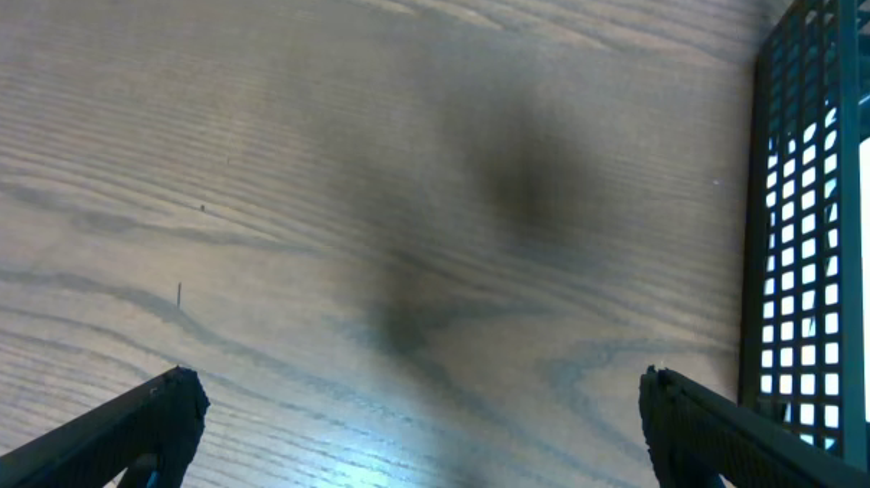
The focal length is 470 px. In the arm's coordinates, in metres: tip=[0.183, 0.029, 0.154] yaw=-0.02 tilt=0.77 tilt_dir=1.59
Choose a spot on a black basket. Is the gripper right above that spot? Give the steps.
Black basket: at (803, 339)
Spot straight below the gripper: (424, 387)
Error right in the image ≈ 0.164 m
Error up in the image ≈ 0.021 m
Image right, in the arm's axes = (cos(yaw), sin(yaw)) = (cos(-0.02), sin(-0.02)) = (1.000, -0.020)
Image up, in the arm's axes = (-sin(yaw), cos(yaw)) = (0.020, 1.000)
Move = error right × image right + error up × image up = 0.164 × (1.000, -0.020) + 0.021 × (0.020, 1.000) = (0.164, 0.018) m
New position = tip + move = (0.183, 0.029) + (0.164, 0.018) = (0.347, 0.047) m
Length of the move = √(0.164² + 0.018²) = 0.165 m
Lined up (within 0.02 m)? 0.165 ≥ 0.02, so no
